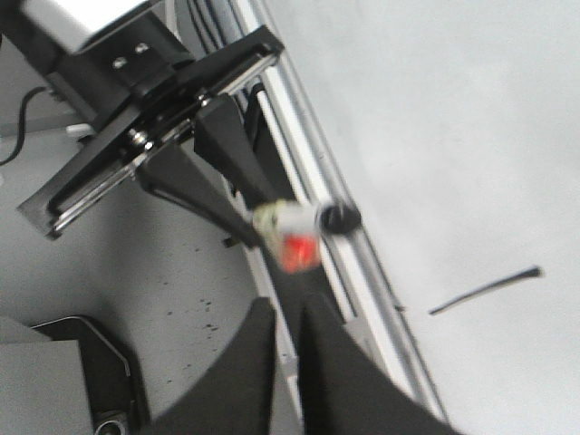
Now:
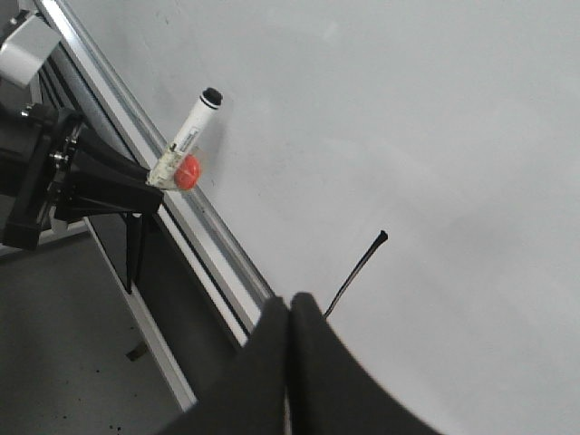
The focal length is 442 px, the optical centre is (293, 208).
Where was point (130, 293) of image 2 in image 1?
[234, 197]
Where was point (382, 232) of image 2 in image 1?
[536, 268]
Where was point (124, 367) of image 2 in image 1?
[219, 252]
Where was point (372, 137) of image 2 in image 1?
[561, 158]
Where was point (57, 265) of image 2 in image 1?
hidden
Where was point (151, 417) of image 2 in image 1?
[236, 300]
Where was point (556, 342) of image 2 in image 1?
out of view
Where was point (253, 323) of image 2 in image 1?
[352, 281]
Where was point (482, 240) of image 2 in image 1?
out of view
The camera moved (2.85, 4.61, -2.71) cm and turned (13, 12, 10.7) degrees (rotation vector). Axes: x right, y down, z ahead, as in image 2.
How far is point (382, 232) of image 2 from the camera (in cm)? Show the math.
Same point in image 1: (536, 268)
Lens distortion: small
Corrected for the turn = (536, 268) rotated by (-13, -12, -10.7) degrees = (450, 328)
Parallax in y = 328 - 232 = 96 px
Pixels from centre = 328 - 208 = 120 px
Depth = (focal length × move down - pixels from centre × move ahead) / parallax = (442 × 4.61 - 120 × (-2.71)) / 96 = (2037.62 - (-325.2)) / 96 = 2362.82 / 96 = 24.6 cm
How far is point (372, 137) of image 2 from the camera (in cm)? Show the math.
Same point in image 1: (561, 158)
Lens distortion: small
Corrected for the turn = (561, 158) rotated by (-13, -12, -10.7) degrees = (442, 223)
Parallax in y = 223 - 137 = 86 px
Pixels from centre = 223 - 208 = 15 px
Depth = (focal length × move down - pixels from centre × move ahead) / parallax = (442 × 4.61 - 15 × (-2.71)) / 86 = (2037.62 - (-40.65)) / 86 = 2078.27 / 86 = 24.2 cm
